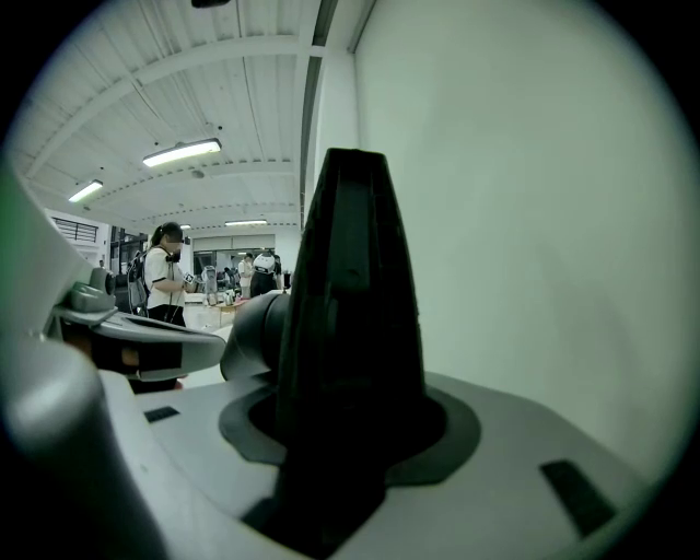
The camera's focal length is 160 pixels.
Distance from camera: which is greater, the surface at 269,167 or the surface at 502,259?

That would be the surface at 269,167.

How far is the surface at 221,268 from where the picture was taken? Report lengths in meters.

4.303 m, roughly.

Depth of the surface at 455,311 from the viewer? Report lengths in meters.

The surface at 455,311 sits about 0.270 m away.

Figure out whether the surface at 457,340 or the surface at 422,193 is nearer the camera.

The nearer one is the surface at 457,340.

